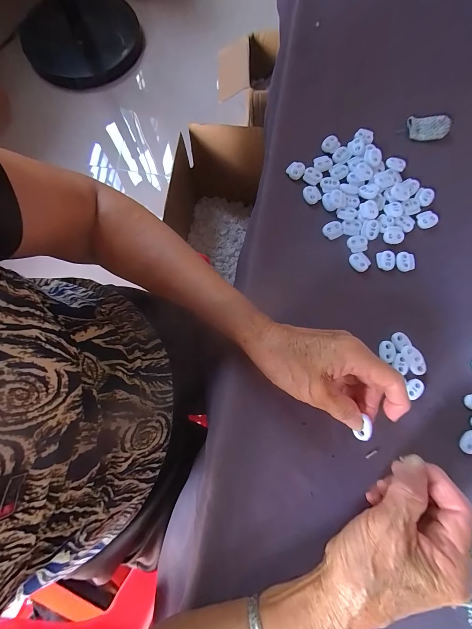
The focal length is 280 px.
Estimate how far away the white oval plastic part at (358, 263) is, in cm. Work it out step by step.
Endpoints: (348, 262), (370, 262)
True size ≈ 2.4 cm
Apparent size = 370 - 348 = 22 px
Distance from the camera = focal length × true size / apparent size = 280 × 2.4 / 22 = 30.5 cm
